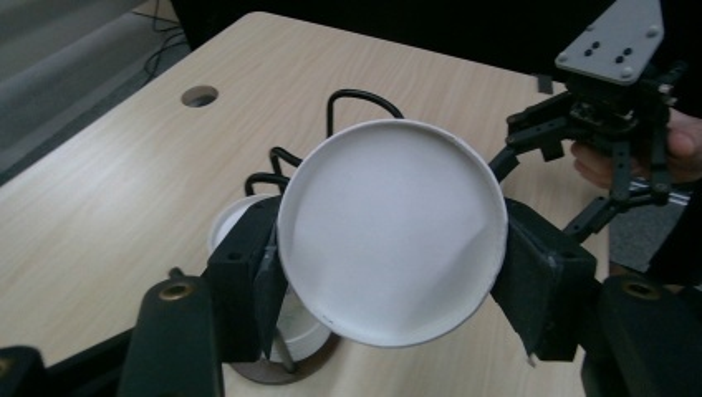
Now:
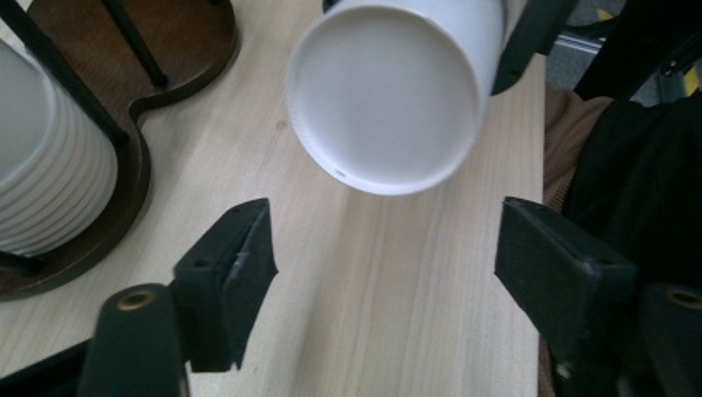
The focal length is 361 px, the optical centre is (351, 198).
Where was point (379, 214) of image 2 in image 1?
[486, 365]
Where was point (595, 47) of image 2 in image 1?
[683, 199]
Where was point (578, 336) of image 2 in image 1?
on the gripper
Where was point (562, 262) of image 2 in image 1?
on the gripper
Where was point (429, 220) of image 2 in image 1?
[521, 375]
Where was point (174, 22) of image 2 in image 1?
hidden
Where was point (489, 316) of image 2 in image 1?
out of view
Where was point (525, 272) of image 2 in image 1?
on the gripper
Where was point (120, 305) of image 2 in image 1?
on the gripper
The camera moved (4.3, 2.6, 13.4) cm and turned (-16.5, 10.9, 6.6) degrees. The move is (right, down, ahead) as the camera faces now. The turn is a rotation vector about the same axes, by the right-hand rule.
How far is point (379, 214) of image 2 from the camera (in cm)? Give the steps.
Same point in image 1: (486, 365)
Lens distortion: small
Without the rotation = (486, 365) rotated by (16.5, -10.9, -6.6) degrees = (415, 235)
Disparity in x = 415 - 379 = 36 px
Pixels from centre = 415 - 351 = 64 px
Depth = (focal length * move right - pixels from centre * move ahead) / disparity = (361 * 4.3 - 64 * 13.4) / 36 = (1552.3 - 857.6) / 36 = 694.7 / 36 = 19.3 cm
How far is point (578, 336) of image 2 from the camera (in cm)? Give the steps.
Same point in image 1: it moves with the camera, so can't triangulate
Estimated depth ~ 6.8 cm
